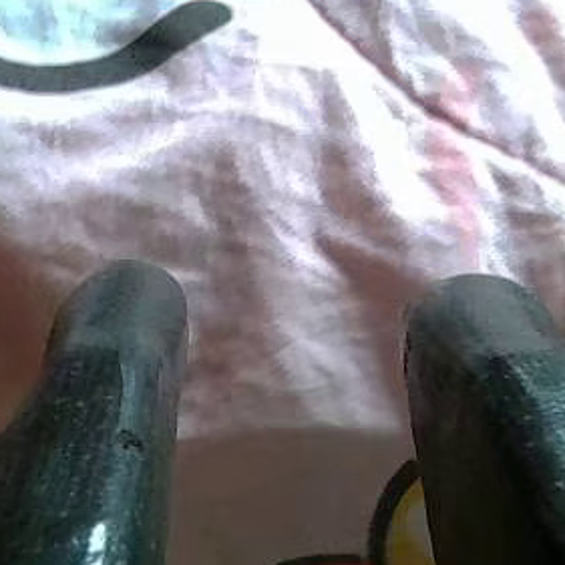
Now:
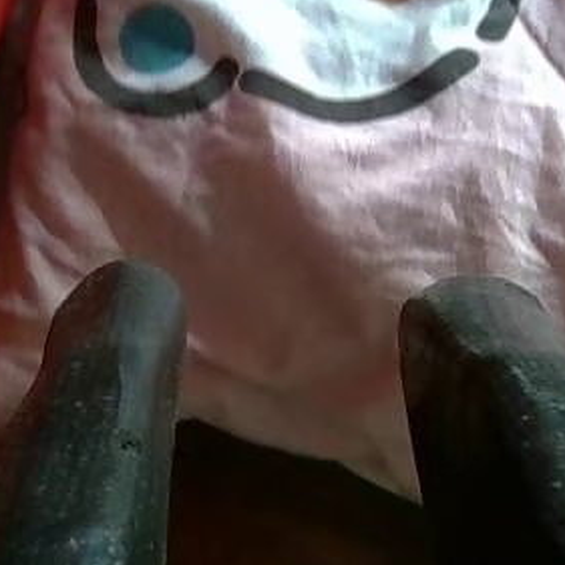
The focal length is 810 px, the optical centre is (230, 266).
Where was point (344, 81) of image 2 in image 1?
[44, 42]
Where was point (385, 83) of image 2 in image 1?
[103, 45]
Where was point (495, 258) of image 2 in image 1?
[267, 273]
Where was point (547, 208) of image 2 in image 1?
[336, 199]
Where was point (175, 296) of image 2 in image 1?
on the gripper
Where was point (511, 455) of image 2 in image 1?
on the gripper
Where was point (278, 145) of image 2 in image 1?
out of view
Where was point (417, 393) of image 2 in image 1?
on the gripper
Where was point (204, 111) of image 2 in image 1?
out of view
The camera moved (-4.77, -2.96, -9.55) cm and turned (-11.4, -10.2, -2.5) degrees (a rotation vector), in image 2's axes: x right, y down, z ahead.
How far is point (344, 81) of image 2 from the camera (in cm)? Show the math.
Same point in image 1: (44, 42)
Lens distortion: small
Without the rotation = (44, 42) rotated by (11.4, 10.2, 2.5) degrees = (197, -142)
Shift in y = -142 - 81 = -223 px
Pixels from centre = -142 - 266 = -408 px
Depth = (focal length * move down - pixels from centre * move ahead) / shift = (810 * (-2.96) - (-408) * (-9.55)) / (-223) = (-2397.6 - 3896.4) / (-223) = -6294 / (-223) = 28.2 cm
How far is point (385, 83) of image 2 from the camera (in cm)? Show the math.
Same point in image 1: (103, 45)
Lens distortion: small
Without the rotation = (103, 45) rotated by (11.4, 10.2, 2.5) degrees = (258, -140)
Shift in y = -140 - 83 = -223 px
Pixels from centre = -140 - 266 = -406 px
Depth = (focal length * move down - pixels from centre * move ahead) / shift = (810 * (-2.96) - (-406) * (-9.55)) / (-223) = (-2397.6 - 3877.3) / (-223) = -6274.9 / (-223) = 28.1 cm
